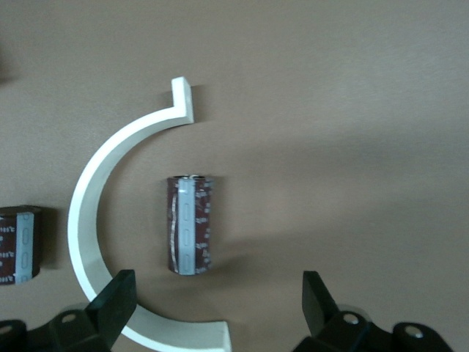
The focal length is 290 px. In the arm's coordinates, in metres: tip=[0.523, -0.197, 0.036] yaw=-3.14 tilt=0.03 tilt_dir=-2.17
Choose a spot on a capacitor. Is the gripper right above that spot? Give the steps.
Capacitor: pixel (189, 191)
Going straight down, the gripper lands at: (221, 260)
Gap right in the picture: about -0.018 m
Gap up in the picture: about 0.055 m
Picture right, in the arm's axes = (cos(yaw), sin(yaw)) = (cos(-3.14), sin(-3.14)) = (-1.000, -0.002)
Picture up, in the arm's axes = (-sin(yaw), cos(yaw)) = (0.002, -1.000)
Move = gap right * picture right + gap up * picture up = -0.018 * (-1.000, -0.002) + 0.055 * (0.002, -1.000) = (0.018, -0.055) m
Goal = tip + move = (0.523, -0.197) + (0.018, -0.055) = (0.541, -0.252) m
Length of the move = sqrt(0.018^2 + (-0.055)^2) = 0.058 m
Lined up (within 0.02 m)? 0.058 >= 0.02, so no
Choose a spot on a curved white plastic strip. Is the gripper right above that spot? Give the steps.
Curved white plastic strip: pixel (162, 334)
Going straight down, the gripper lands at: (221, 260)
Gap right in the picture: about -0.042 m
Gap up in the picture: about -0.047 m
Picture right, in the arm's axes = (cos(yaw), sin(yaw)) = (cos(-3.14), sin(-3.14)) = (-1.000, -0.002)
Picture up, in the arm's axes = (-sin(yaw), cos(yaw)) = (0.002, -1.000)
Move = gap right * picture right + gap up * picture up = -0.042 * (-1.000, -0.002) + (-0.047) * (0.002, -1.000) = (0.042, 0.047) m
Goal = tip + move = (0.523, -0.197) + (0.042, 0.047) = (0.565, -0.150) m
Length of the move = sqrt(0.042^2 + 0.047^2) = 0.063 m
Lined up (within 0.02 m)? 0.063 >= 0.02, so no
